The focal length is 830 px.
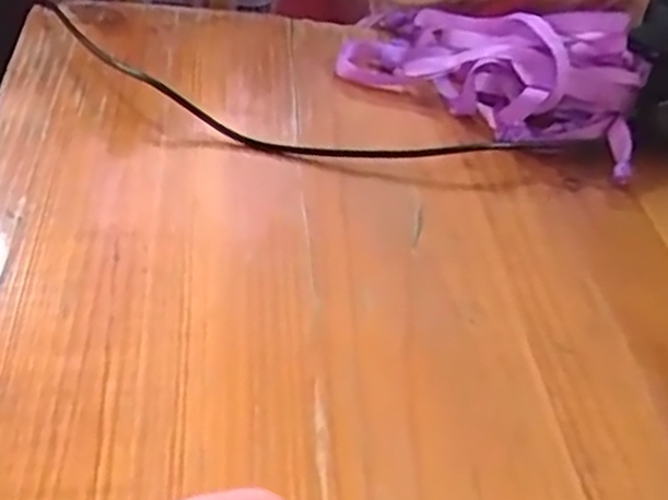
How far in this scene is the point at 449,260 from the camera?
0.34 meters

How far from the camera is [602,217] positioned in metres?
0.40

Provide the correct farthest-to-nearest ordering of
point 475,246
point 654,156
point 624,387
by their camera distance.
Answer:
point 654,156, point 475,246, point 624,387

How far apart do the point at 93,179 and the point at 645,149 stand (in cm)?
28.1

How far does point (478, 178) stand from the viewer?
39.4 centimetres

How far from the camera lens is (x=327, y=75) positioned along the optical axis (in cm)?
45.1

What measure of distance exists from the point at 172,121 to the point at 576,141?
20.0cm

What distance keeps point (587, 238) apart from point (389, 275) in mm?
105

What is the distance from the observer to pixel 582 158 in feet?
1.38

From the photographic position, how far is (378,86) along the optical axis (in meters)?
0.45

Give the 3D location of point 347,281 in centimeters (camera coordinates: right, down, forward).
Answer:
(0.5, 1.2, 32.5)

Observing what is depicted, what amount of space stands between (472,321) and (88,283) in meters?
0.15

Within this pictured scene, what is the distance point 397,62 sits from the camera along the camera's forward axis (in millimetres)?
456

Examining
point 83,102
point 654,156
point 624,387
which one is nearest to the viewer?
point 624,387

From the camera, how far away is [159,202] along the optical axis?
34.0cm

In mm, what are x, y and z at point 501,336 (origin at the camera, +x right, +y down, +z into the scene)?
(62, 32, 318)

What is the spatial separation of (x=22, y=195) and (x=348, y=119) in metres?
0.17

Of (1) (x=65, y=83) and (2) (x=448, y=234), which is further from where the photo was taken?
(1) (x=65, y=83)

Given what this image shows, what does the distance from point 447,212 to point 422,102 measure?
3.58 inches

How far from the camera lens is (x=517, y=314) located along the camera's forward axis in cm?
32.9

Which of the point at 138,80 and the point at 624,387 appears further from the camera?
the point at 138,80

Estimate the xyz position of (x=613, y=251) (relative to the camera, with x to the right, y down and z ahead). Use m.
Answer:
(0.122, 0.001, 0.376)

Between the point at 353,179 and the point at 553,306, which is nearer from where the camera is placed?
the point at 553,306
